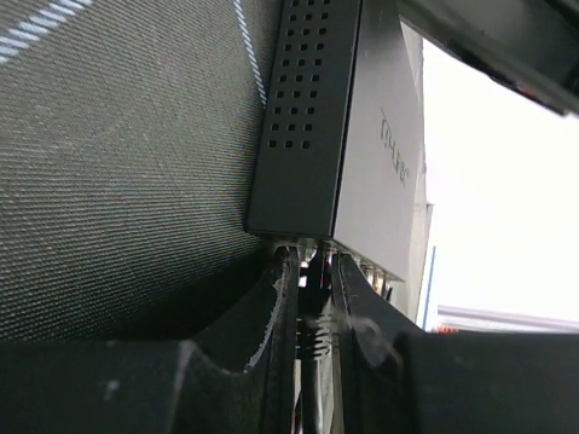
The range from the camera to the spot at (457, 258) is 0.829 metres.
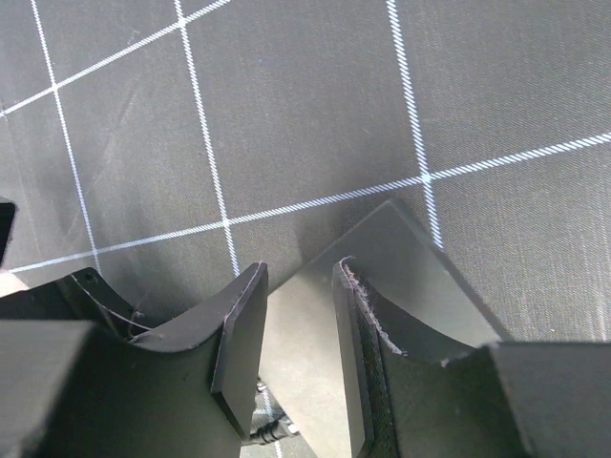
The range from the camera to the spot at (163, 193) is 0.213 metres.
